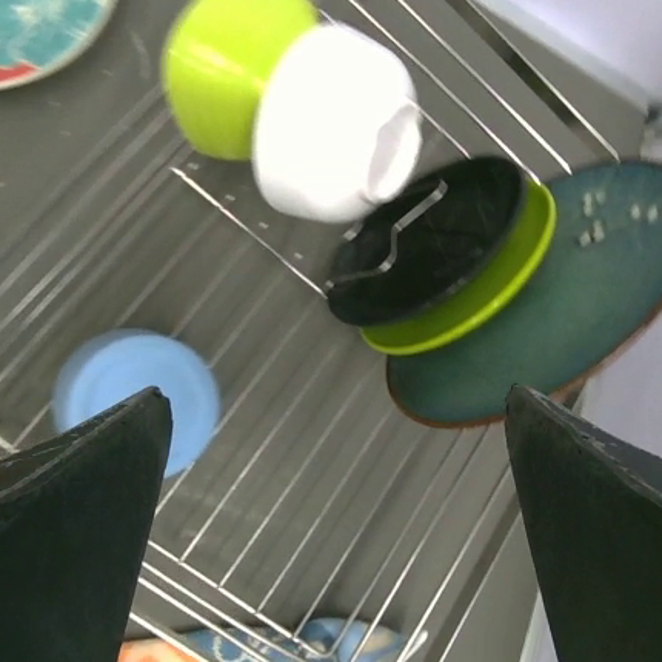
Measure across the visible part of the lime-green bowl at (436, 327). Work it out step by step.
Real size ~ 12.7 cm
Opposite edges: (392, 354), (555, 209)
Size in pixels = sqrt((555 - 392)**2 + (354 - 209)**2) = 218 px
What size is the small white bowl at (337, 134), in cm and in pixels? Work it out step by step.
Real size ~ 10.0 cm
Opposite edges: (316, 221), (362, 34)
Size in pixels = sqrt((362 - 316)**2 + (221 - 34)**2) = 193 px
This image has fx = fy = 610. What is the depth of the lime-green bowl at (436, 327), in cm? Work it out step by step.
Depth = focal length * real size / size in pixels = 610 * 12.7 / 218 = 35.5 cm
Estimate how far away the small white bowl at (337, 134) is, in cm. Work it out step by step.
Depth = focal length * real size / size in pixels = 610 * 10.0 / 193 = 31.6 cm
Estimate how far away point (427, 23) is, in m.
0.511
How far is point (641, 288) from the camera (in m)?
0.301
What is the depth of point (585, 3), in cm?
54.0
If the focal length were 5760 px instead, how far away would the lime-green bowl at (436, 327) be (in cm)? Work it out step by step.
Depth = focal length * real size / size in pixels = 5760 * 12.7 / 218 = 335.6 cm
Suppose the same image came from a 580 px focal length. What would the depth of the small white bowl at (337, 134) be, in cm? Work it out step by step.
Depth = focal length * real size / size in pixels = 580 * 10.0 / 193 = 30.1 cm
